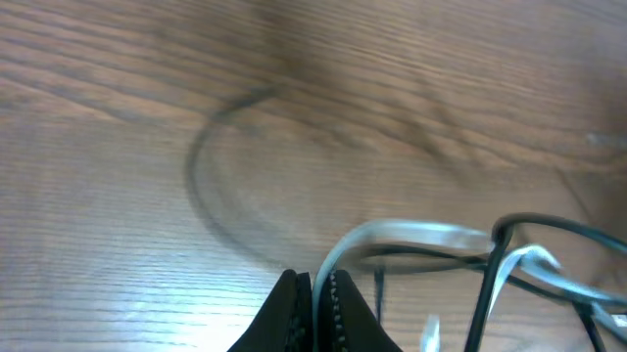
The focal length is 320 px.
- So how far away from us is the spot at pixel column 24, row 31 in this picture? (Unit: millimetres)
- 218 millimetres
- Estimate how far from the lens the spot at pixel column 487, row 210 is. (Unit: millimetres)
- 321 millimetres
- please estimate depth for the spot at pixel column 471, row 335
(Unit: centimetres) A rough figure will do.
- 31 centimetres
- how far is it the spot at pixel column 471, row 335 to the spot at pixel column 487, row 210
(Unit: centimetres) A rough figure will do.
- 12 centimetres
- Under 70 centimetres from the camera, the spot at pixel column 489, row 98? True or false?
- true
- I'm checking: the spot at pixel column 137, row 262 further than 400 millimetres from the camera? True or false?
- false
